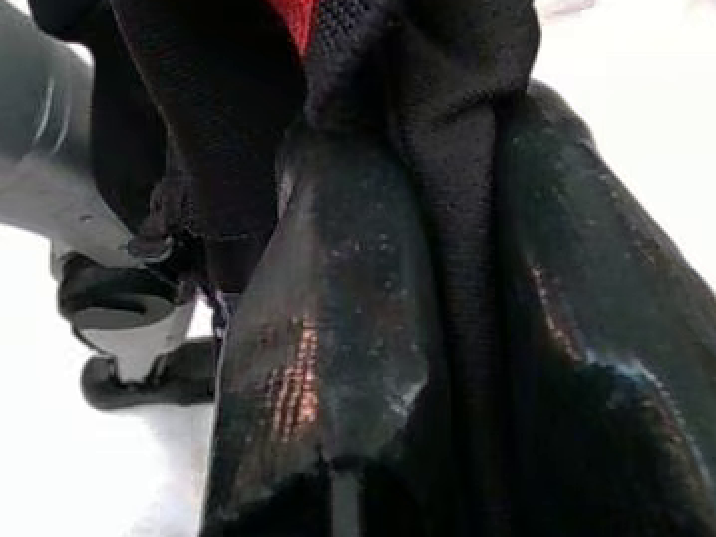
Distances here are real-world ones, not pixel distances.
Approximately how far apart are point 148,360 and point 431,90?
656 mm

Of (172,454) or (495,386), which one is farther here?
(172,454)

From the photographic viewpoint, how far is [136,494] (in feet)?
2.62

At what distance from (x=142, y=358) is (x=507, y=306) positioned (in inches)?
25.45

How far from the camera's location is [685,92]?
99.2cm

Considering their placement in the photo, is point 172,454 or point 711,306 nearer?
point 711,306

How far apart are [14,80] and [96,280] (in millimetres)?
181

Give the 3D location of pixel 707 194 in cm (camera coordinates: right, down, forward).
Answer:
(41.4, -8.8, 93.8)

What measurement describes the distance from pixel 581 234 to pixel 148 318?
488 millimetres

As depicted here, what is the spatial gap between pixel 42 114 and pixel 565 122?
305 millimetres

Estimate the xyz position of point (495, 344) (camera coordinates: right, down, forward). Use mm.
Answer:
(11, 6, 66)

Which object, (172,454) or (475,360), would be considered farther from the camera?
(172,454)

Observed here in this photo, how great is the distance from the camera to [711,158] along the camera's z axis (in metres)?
0.96

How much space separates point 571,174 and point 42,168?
0.32 m

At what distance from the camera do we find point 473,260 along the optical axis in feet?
0.22

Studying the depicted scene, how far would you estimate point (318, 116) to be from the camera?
0.250 ft

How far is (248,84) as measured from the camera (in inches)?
3.44

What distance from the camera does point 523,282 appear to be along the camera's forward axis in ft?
0.20

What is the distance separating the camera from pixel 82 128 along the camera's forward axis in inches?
13.92

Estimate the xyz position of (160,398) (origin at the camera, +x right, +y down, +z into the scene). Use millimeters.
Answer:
(-197, 128, 809)

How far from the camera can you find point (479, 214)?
0.225 feet
